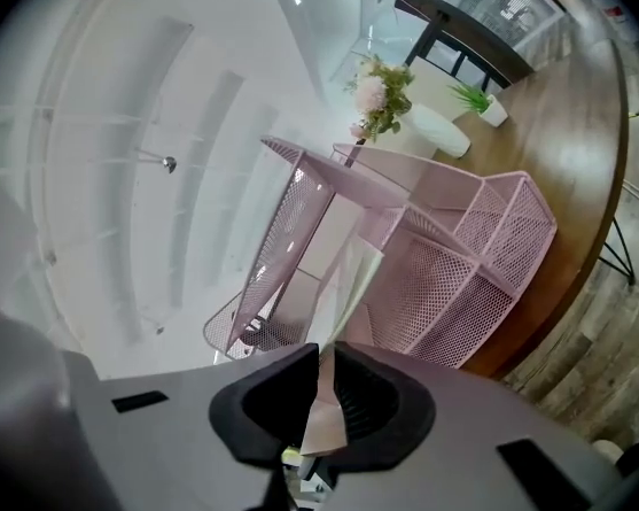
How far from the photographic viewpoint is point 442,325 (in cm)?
19.3

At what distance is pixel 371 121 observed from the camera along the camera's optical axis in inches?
13.38

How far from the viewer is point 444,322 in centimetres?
19.2

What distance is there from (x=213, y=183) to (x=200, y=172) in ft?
1.331

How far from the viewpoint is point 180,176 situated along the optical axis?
94.07 inches

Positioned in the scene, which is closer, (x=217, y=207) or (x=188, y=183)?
(x=188, y=183)

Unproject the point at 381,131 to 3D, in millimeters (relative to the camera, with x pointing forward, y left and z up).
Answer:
(371, -155, 317)

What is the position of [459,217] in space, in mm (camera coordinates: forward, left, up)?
(254, -250, 69)

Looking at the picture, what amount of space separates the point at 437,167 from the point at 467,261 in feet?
0.436

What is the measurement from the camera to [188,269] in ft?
11.547

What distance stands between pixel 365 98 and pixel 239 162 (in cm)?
396.9

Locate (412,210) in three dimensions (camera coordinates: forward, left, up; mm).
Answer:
(107, -63, 31)

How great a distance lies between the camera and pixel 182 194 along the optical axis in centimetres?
261.3

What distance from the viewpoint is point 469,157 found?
0.289 meters

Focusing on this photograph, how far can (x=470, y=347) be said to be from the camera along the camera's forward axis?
5.37 inches

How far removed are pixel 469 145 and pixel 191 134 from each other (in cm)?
352.1

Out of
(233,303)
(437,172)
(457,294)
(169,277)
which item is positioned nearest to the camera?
(457,294)

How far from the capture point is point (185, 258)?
10.895 ft

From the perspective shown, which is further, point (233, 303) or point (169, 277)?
point (169, 277)

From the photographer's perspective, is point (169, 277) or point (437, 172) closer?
point (437, 172)

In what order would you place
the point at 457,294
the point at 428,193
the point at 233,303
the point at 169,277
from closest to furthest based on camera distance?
the point at 457,294, the point at 233,303, the point at 428,193, the point at 169,277

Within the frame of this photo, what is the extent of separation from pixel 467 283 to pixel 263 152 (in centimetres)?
465.3

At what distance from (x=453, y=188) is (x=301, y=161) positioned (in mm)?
229
